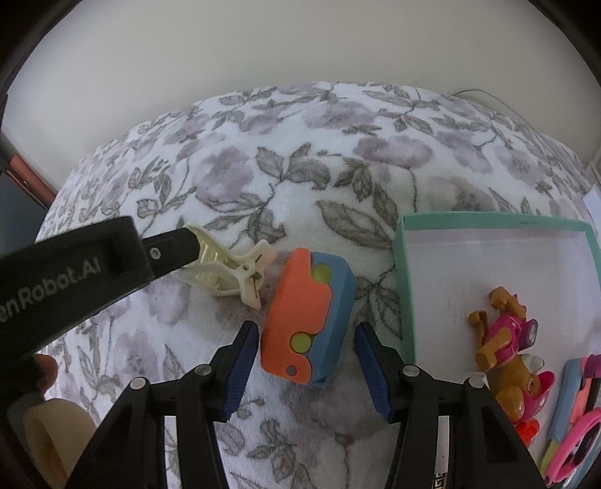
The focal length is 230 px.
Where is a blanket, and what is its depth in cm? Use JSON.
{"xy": [319, 158], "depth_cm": 17.4}
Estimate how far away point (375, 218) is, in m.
0.152
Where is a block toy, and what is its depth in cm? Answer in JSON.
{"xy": [306, 320], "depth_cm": 11.4}
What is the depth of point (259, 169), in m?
0.187
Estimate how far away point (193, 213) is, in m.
0.182
